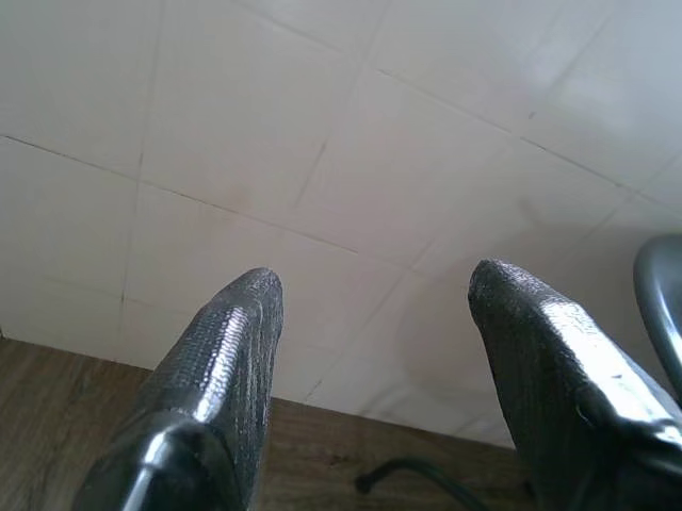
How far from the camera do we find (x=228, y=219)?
577mm

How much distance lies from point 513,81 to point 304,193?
26.8cm

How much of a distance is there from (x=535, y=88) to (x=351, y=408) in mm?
709

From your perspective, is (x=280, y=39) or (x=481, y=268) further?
(x=280, y=39)

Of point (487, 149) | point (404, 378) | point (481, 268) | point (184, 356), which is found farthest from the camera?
point (404, 378)

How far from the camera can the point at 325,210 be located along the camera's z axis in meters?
0.560

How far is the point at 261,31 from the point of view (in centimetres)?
41.6

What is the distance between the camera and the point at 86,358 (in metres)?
0.791

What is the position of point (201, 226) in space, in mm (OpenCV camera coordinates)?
(-189, -34, 586)

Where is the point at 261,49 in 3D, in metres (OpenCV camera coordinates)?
(-0.078, -0.202, 0.428)

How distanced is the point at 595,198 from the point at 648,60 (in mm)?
167

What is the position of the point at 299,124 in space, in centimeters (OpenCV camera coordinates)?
(-4.5, -14.3, 48.0)

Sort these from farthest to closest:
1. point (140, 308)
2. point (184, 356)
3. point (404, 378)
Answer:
point (404, 378), point (140, 308), point (184, 356)

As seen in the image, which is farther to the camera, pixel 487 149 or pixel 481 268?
pixel 487 149

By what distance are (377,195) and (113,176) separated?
33.3cm

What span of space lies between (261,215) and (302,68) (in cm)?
20.2

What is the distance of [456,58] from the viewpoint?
0.428m

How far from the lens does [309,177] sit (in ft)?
1.727

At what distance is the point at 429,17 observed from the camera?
40.4 cm

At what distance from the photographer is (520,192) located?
1.742 feet

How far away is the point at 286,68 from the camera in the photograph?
1.442ft

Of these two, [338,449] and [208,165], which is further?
[338,449]

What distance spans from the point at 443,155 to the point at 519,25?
150mm
